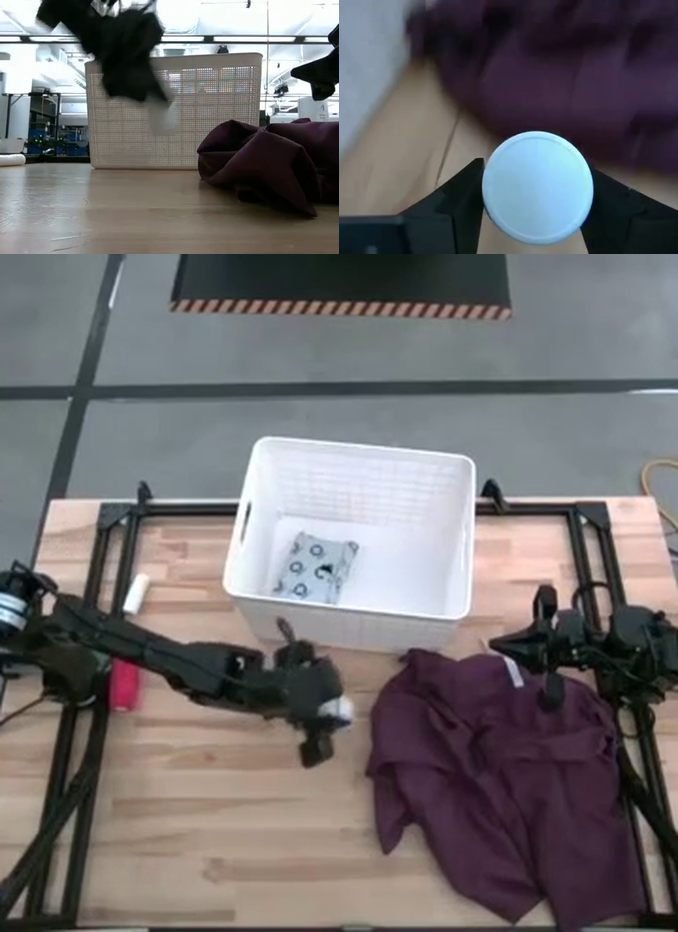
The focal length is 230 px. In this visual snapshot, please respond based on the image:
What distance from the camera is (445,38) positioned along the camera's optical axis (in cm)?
22.9

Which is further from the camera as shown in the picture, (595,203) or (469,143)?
(469,143)

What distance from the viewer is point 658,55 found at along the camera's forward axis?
23.6 cm

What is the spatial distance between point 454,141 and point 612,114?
145mm

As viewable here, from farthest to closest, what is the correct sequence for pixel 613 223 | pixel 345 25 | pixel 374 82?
1. pixel 374 82
2. pixel 345 25
3. pixel 613 223

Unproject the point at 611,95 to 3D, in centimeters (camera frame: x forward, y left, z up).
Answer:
(20.4, -9.2, 2.8)

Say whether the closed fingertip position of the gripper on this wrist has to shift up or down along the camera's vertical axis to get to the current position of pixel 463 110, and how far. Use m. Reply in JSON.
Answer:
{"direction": "up", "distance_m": 0.036}

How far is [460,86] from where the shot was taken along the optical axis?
0.728 ft

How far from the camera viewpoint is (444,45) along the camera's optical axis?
23.0cm

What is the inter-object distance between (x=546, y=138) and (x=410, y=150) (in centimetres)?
16.7

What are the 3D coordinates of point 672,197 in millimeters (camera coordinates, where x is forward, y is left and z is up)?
(217, -157, -67)

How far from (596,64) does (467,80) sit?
124 millimetres

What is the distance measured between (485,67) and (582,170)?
163 millimetres

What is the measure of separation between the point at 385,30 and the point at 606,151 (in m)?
0.206

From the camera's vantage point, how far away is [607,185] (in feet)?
0.250

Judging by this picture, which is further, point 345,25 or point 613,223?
point 345,25

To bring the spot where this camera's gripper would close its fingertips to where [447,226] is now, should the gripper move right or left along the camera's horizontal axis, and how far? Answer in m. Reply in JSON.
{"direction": "left", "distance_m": 0.024}

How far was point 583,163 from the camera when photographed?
0.080 meters

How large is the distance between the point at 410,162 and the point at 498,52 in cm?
13.3

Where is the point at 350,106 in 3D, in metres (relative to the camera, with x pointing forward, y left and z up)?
(0.173, 0.122, 0.016)

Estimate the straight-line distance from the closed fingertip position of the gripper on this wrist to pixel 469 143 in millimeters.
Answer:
122

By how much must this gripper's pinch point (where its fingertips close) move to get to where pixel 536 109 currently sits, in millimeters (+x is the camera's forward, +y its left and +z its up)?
(88, -15, 35)

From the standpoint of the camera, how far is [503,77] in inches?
8.38

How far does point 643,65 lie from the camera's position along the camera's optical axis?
227 mm

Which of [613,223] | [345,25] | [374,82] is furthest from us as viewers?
[374,82]

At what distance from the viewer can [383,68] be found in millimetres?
193
